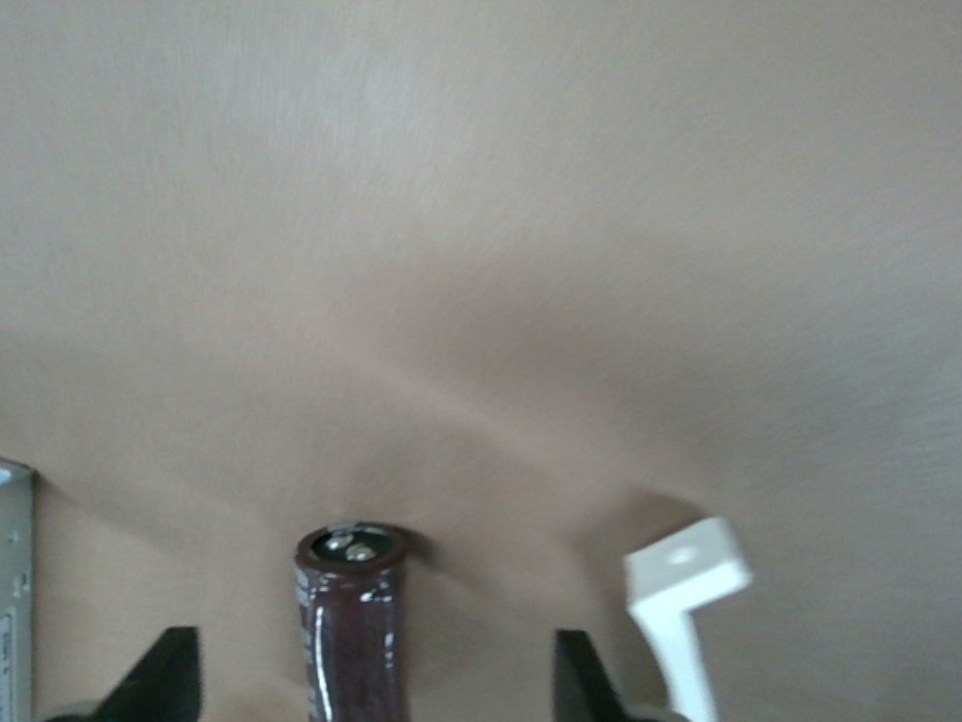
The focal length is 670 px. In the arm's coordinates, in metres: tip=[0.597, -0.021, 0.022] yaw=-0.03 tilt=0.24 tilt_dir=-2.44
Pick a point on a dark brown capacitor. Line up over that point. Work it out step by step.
Dark brown capacitor: at (349, 562)
Where the gripper would land: (381, 658)
Error right in the picture ≈ -0.007 m
Error up in the picture ≈ 0.026 m
Picture right, in the arm's axes = (cos(yaw), sin(yaw)) = (cos(-0.03), sin(-0.03)) = (1.000, -0.030)
Picture up, in the arm's axes = (-sin(yaw), cos(yaw)) = (0.030, 1.000)
Move = error right × picture right + error up × picture up = -0.007 × (1.000, -0.030) + 0.026 × (0.030, 1.000) = (-0.006, 0.026) m
Target = tip + move = (0.597, -0.021) + (-0.006, 0.026) = (0.591, 0.005) m
Distance to move = √((-0.006)² + 0.026²) = 0.027 m
Lined up to begin with (within 0.02 m)? 0.027 ≥ 0.02, so no
